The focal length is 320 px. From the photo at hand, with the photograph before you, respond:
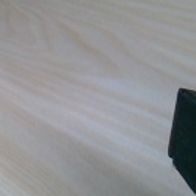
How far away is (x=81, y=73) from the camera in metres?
0.21

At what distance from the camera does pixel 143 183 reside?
174 millimetres

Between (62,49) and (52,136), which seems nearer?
(52,136)

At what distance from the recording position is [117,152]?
0.18 metres

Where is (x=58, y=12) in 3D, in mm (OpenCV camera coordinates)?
(-31, -67, 248)

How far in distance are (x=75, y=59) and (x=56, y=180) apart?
8.4cm

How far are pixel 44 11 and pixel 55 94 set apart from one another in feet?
0.27

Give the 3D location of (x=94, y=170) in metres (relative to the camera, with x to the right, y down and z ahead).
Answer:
(-0.002, 0.040, 0.181)

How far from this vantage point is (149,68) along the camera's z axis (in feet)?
0.68

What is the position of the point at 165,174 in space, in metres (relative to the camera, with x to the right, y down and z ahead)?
(0.033, 0.039, 0.175)

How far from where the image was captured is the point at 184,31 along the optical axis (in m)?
0.22

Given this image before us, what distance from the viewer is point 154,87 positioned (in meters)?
0.20

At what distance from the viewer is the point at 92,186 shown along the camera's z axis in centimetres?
17.8

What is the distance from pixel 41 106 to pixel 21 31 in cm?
7.4

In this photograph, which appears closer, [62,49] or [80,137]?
[80,137]

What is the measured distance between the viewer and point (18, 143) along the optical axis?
198 millimetres

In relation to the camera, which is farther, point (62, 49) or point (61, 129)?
point (62, 49)

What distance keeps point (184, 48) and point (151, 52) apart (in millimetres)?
20

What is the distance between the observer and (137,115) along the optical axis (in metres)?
0.19

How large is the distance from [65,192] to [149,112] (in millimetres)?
65

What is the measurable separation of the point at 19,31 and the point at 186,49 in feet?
0.40
